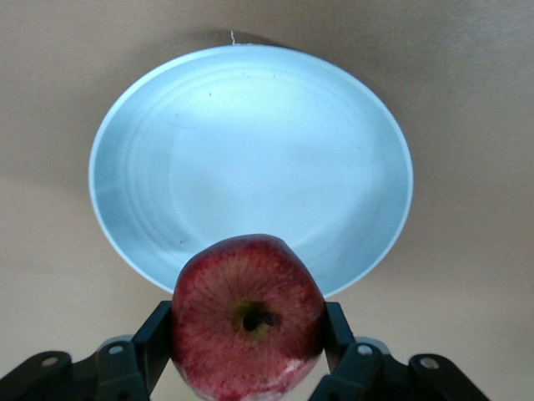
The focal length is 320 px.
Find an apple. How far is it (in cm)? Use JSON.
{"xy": [247, 305], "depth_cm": 12.7}
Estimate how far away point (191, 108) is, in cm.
18.5
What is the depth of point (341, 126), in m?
0.19
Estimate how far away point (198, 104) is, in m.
0.18
